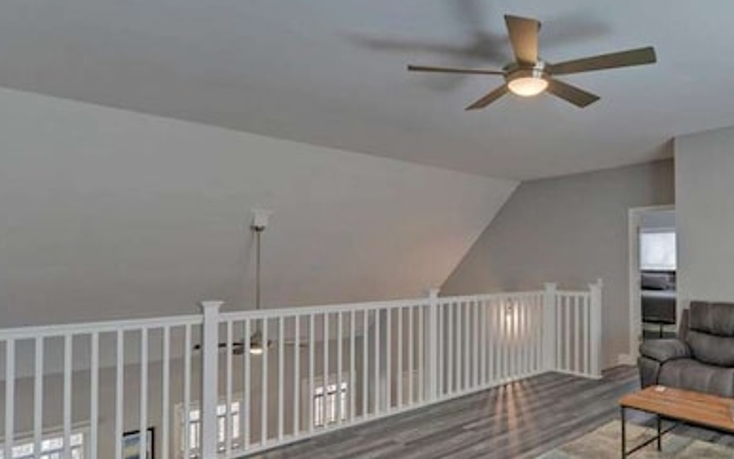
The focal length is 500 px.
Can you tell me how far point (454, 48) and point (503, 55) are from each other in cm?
30

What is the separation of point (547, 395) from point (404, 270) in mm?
3267

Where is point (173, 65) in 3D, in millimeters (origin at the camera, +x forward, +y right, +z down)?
(3320, -1092, -958)

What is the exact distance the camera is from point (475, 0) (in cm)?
239

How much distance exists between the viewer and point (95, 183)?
14.7ft

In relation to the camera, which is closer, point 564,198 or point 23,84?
point 23,84

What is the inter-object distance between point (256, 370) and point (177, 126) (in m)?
4.40

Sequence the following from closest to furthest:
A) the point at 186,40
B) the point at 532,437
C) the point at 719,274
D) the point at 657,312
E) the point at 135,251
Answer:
the point at 186,40, the point at 532,437, the point at 719,274, the point at 135,251, the point at 657,312

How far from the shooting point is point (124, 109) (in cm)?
409

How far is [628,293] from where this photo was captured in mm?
5601

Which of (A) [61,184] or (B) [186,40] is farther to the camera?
(A) [61,184]

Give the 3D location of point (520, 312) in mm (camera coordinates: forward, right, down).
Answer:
(5601, 1833, 976)

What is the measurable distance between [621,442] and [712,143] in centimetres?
307

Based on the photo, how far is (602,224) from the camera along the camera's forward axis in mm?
5967

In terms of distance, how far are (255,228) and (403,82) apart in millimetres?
2714

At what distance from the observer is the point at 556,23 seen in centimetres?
255

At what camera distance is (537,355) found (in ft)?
18.2

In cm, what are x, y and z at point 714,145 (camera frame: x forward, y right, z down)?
(431, 334, -83)

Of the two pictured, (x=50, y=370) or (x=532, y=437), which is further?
(x=50, y=370)

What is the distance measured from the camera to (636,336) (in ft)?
18.1

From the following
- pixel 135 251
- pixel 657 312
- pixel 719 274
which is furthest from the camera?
pixel 657 312

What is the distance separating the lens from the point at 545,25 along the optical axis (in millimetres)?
2572

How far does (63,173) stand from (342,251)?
2989 millimetres
